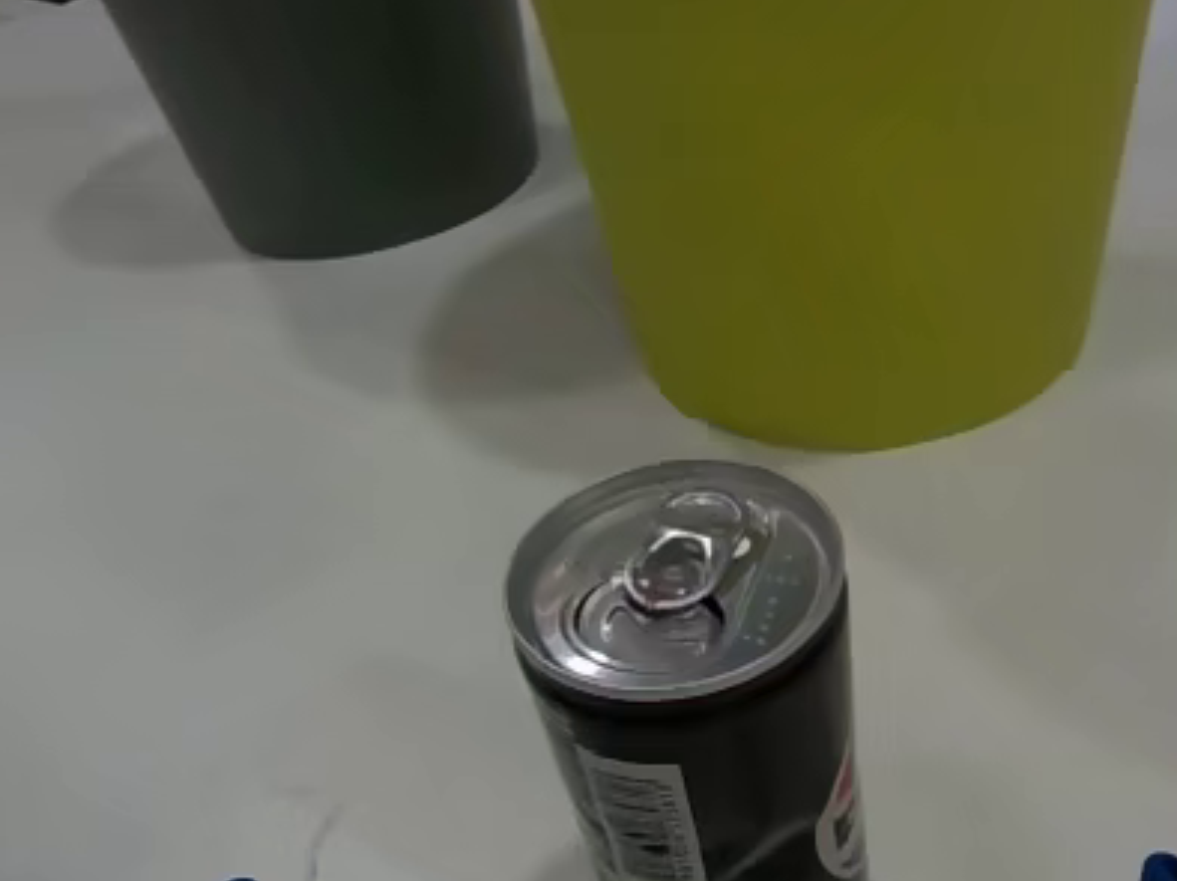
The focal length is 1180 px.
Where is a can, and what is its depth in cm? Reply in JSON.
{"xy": [691, 676], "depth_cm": 16.1}
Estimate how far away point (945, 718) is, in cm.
27.7
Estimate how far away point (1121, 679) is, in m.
0.279
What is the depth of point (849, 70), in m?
0.274
